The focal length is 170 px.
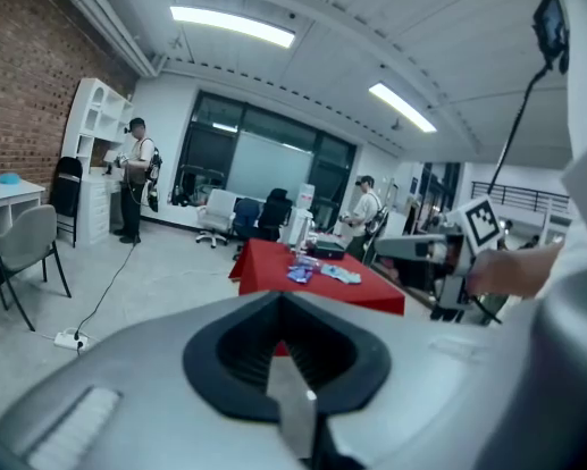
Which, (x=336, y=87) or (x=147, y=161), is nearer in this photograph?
(x=147, y=161)

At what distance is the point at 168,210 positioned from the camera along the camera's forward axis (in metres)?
2.474

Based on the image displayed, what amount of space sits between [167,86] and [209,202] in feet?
7.093

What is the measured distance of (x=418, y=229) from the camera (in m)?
4.485

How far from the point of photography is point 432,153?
9.744 feet

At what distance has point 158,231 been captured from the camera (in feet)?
7.391

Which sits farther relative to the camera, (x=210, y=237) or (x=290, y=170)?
(x=290, y=170)

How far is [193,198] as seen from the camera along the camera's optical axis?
2844 mm

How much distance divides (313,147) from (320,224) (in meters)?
1.746

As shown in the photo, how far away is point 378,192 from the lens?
329.0 cm

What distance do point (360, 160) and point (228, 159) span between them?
2749 millimetres

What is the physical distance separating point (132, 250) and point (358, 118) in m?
4.284

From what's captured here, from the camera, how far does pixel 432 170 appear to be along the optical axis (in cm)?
470.8

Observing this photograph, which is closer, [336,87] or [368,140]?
[336,87]

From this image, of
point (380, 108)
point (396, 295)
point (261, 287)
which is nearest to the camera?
point (261, 287)

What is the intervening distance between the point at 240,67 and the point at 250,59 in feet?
1.070

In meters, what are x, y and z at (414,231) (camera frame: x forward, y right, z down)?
(4.195, 3.285, -0.014)

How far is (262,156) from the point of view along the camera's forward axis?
3.040m

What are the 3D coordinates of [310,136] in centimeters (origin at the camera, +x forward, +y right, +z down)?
(327.8, 39.8, -208.4)

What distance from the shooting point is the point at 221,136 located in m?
2.642

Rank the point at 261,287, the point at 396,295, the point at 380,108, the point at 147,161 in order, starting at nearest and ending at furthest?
1. the point at 261,287
2. the point at 396,295
3. the point at 147,161
4. the point at 380,108

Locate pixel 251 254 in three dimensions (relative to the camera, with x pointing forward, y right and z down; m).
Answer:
(0.904, -0.223, 0.110)

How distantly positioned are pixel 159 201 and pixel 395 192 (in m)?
4.667
